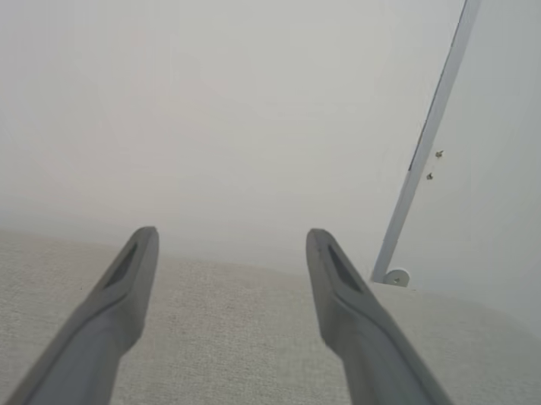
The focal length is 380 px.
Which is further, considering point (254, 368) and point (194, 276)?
point (194, 276)

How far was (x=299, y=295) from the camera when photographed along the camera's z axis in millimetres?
410

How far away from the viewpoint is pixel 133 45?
46.9 cm

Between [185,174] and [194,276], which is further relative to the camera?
[185,174]

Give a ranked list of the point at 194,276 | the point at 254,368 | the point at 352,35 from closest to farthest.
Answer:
the point at 254,368, the point at 194,276, the point at 352,35

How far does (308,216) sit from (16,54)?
1.585 feet

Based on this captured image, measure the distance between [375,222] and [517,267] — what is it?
0.33 meters

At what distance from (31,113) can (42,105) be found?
21 mm

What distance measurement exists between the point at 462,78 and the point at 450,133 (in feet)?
0.28

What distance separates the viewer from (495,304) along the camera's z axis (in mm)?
798

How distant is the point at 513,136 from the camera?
0.65m

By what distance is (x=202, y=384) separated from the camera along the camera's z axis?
275 mm

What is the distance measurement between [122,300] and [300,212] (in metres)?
0.53

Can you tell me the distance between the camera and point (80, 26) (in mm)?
448

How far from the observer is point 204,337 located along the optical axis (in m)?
0.32

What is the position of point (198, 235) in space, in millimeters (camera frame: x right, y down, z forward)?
(-116, 54, 605)

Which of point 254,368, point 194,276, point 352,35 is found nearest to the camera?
point 254,368

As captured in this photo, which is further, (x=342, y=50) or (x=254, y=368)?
(x=342, y=50)

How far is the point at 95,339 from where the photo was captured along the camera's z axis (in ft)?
0.25

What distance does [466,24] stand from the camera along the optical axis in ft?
1.76

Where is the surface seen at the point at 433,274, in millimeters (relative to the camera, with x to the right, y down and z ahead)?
(302, 133, 752)

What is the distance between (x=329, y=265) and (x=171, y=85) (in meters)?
0.47

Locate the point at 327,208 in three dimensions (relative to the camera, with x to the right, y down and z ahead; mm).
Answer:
(90, 10, 614)
